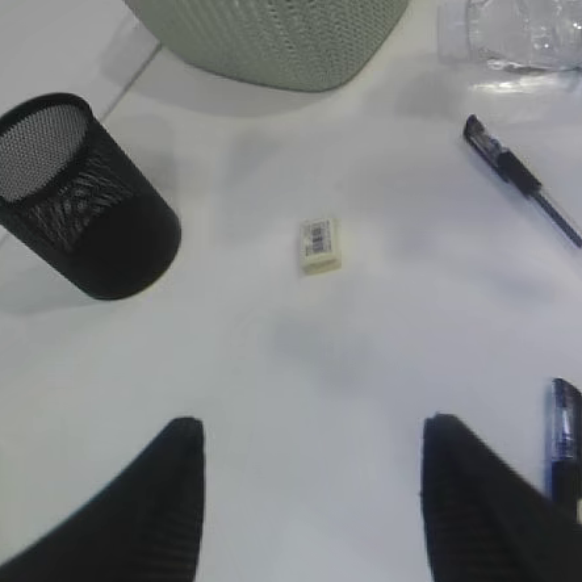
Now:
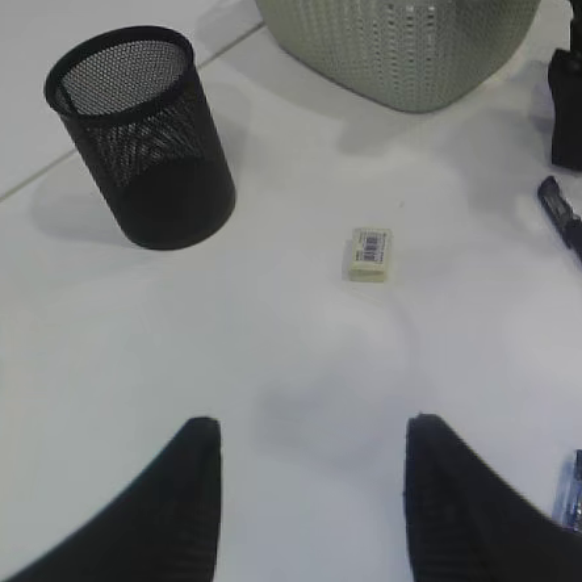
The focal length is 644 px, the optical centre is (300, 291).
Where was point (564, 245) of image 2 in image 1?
[500, 180]
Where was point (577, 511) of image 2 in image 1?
[566, 438]
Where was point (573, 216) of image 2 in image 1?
[502, 149]
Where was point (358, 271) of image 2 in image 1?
[311, 265]
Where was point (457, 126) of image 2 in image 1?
[372, 91]
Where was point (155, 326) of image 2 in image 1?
[135, 374]
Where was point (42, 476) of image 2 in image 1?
hidden
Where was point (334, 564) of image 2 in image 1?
[355, 555]
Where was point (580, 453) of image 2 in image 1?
[557, 382]
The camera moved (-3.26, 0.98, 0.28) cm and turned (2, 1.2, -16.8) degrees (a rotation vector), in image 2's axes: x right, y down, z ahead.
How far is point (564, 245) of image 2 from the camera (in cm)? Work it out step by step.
Same point in image 1: (500, 180)
Lens distortion: small
Corrected for the turn = (500, 180) rotated by (-2, -1.2, 16.8) degrees = (505, 263)
Parallax in x = 505 - 564 = -59 px
Pixels from centre = 505 - 300 = 205 px
Depth = (focal length × move right - pixels from centre × move ahead) / parallax = (644 × (-3.26) - 205 × 0.28) / (-59) = (-2099.44 - 57.4) / (-59) = -2156.84 / (-59) = 36.6 cm
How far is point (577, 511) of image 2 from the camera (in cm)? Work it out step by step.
Same point in image 1: (566, 438)
Lens distortion: small
Corrected for the turn = (566, 438) rotated by (-2, -1.2, 16.8) degrees = (496, 529)
Parallax in x = 496 - 577 = -81 px
Pixels from centre = 496 - 300 = 196 px
Depth = (focal length × move right - pixels from centre × move ahead) / parallax = (644 × (-3.26) - 196 × 0.28) / (-81) = (-2099.44 - 54.88) / (-81) = -2154.32 / (-81) = 26.6 cm
